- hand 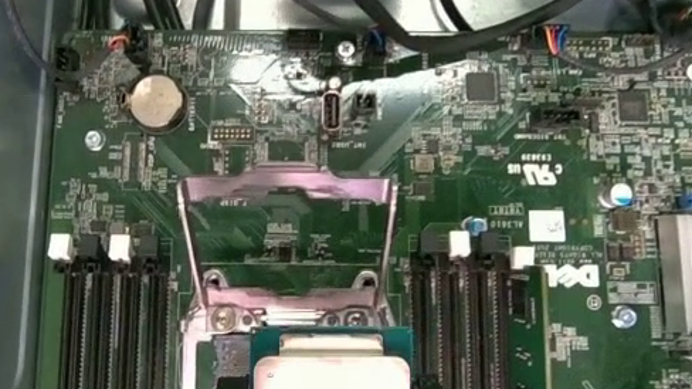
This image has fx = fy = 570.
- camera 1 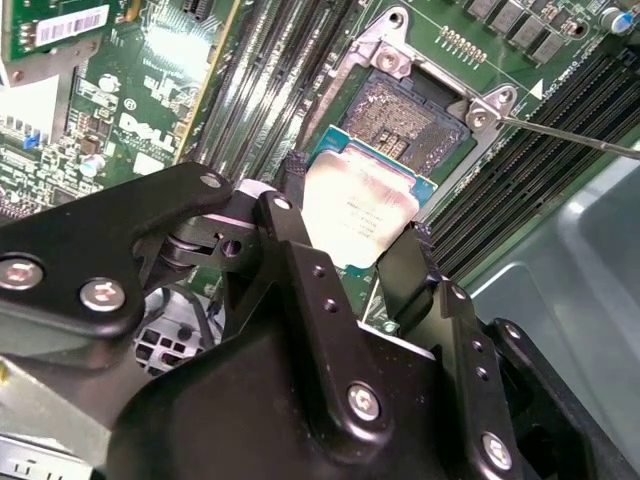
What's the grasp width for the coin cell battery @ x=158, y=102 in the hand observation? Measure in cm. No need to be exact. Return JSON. {"estimate_cm": 2}
